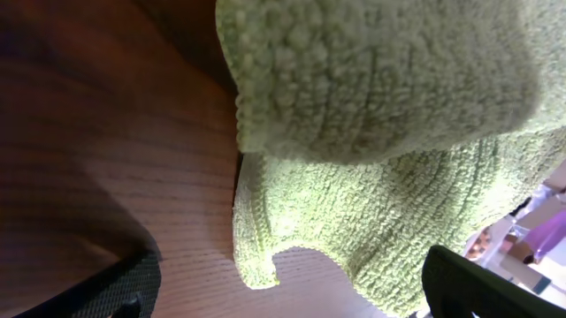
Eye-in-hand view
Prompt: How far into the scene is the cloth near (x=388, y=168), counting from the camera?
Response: 0.117 m.

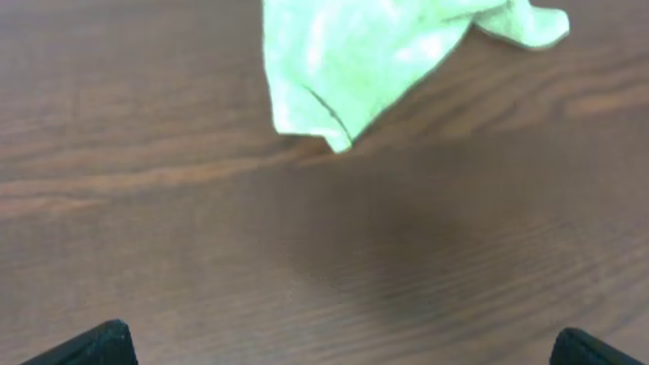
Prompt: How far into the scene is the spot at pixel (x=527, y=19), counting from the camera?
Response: 0.364 m.

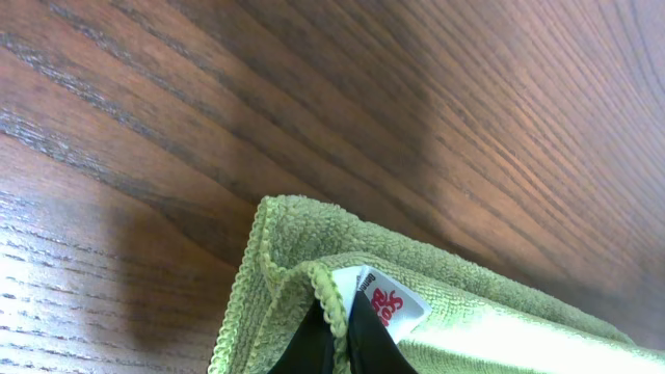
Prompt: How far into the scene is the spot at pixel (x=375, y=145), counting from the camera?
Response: 0.125 m.

